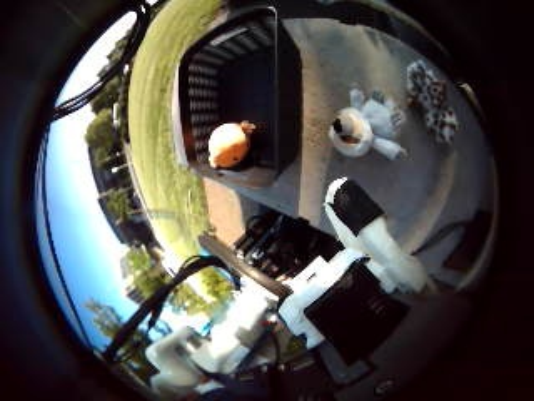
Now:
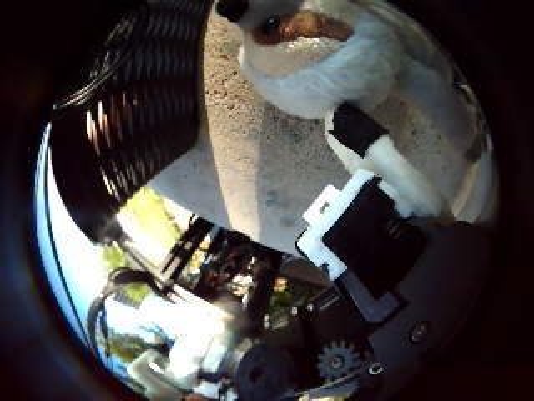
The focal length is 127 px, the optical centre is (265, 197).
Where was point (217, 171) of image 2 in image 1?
[301, 175]
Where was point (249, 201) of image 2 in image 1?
[316, 193]
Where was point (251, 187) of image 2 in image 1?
[319, 185]
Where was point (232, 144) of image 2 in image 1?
[312, 162]
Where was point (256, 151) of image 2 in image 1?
[325, 166]
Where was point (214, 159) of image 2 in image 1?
[301, 169]
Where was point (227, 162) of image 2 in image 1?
[308, 171]
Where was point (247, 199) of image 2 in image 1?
[316, 192]
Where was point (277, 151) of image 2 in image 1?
[334, 166]
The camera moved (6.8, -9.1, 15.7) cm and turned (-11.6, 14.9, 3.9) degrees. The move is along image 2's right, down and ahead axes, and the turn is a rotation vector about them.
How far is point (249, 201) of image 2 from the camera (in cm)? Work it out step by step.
In image 1: (316, 193)
Lens distortion: small
Corrected for the turn = (316, 193) rotated by (11.6, -14.9, -3.9) degrees = (280, 165)
Shift in y = 165 − 201 = -36 px
Pixels from centre = 165 − 197 = -32 px
Depth = (focal length × move down − pixels from centre × move ahead) / shift = (127 × (-9.1) − (-32) × 15.7) / (-36) = (-1155.7 − (-502.4)) / (-36) = -653.3 / (-36) = 18.1 cm
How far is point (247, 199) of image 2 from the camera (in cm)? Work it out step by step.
In image 1: (316, 192)
Lens distortion: small
Corrected for the turn = (316, 192) rotated by (11.6, -14.9, -3.9) degrees = (280, 164)
Shift in y = 164 − 199 = -35 px
Pixels from centre = 164 − 197 = -33 px
Depth = (focal length × move down − pixels from centre × move ahead) / shift = (127 × (-9.1) − (-33) × 15.7) / (-35) = (-1155.7 − (-518.1)) / (-35) = -637.6 / (-35) = 18.2 cm
